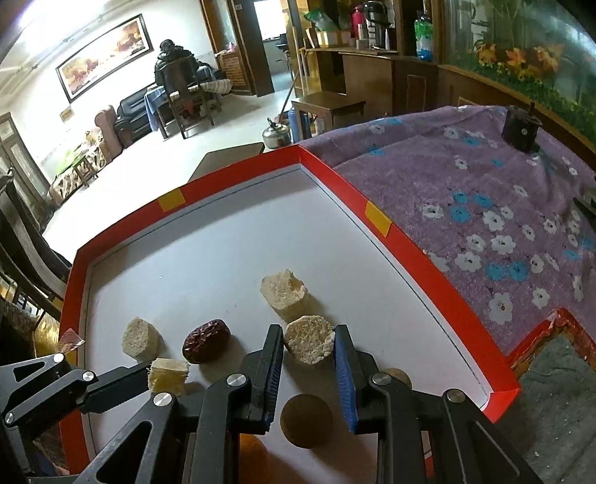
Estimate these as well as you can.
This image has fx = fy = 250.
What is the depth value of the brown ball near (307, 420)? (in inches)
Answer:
Estimated at 3.2 inches.
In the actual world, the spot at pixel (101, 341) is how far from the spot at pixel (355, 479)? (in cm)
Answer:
The distance is about 20.5 centimetres.
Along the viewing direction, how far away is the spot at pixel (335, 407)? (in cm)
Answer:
About 9.9 centimetres from the camera.
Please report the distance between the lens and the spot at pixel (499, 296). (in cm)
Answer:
Somewhere near 12.8 centimetres.
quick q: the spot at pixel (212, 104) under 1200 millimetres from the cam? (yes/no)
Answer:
no
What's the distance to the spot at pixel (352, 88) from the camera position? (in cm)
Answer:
It's about 136.8 centimetres away.
